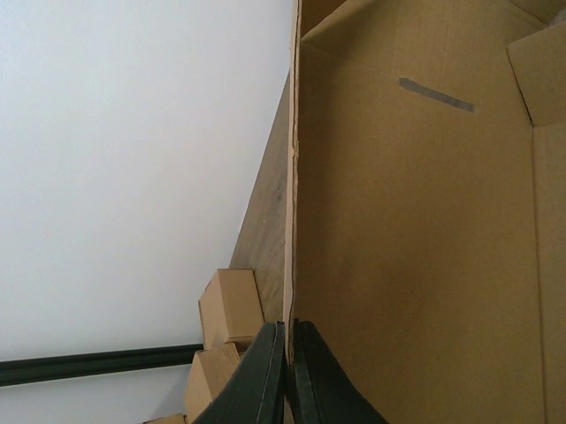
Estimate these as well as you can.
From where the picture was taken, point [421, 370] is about 15cm away.
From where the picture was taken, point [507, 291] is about 19cm away.
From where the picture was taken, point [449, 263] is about 17cm away.
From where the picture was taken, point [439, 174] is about 17cm away.
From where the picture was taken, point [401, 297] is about 15cm away.
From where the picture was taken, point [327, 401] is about 5cm away.
